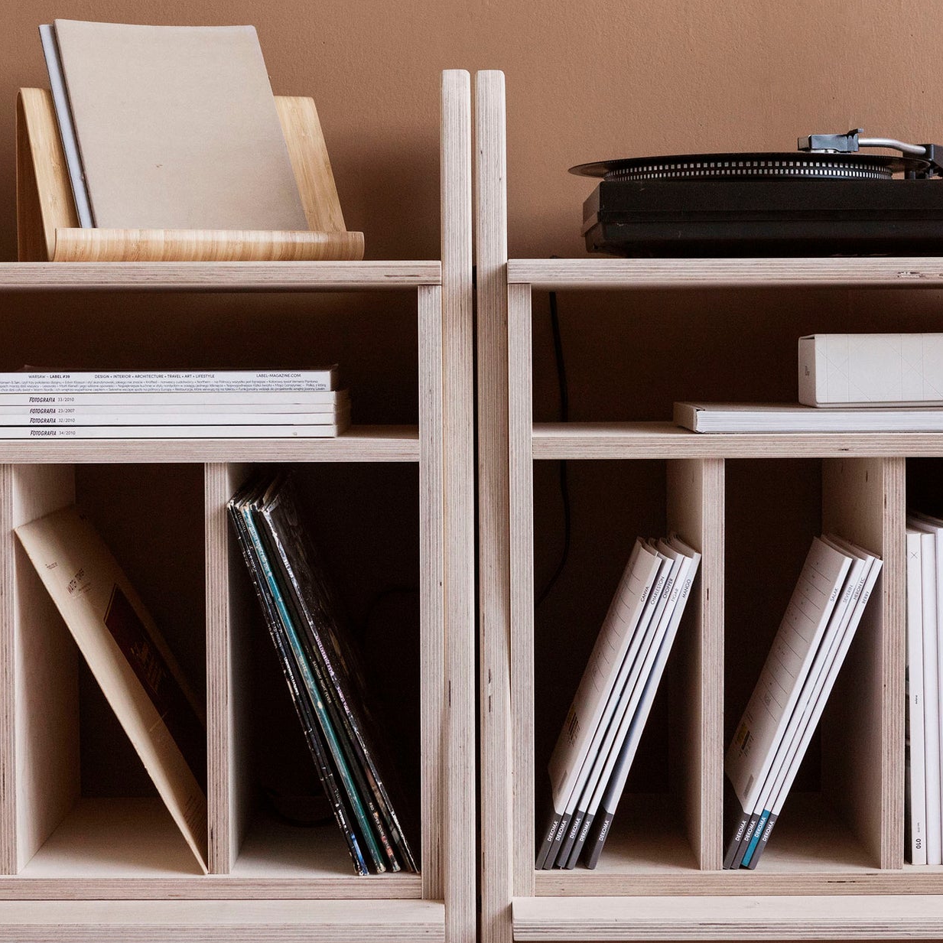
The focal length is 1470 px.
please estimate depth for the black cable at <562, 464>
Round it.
1.32 metres
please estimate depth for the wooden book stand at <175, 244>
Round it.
1.09 metres
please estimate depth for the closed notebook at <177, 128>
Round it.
1.17 metres
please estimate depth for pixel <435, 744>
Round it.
1.07 metres
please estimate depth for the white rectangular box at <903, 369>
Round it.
1.07 metres
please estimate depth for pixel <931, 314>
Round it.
1.31 metres
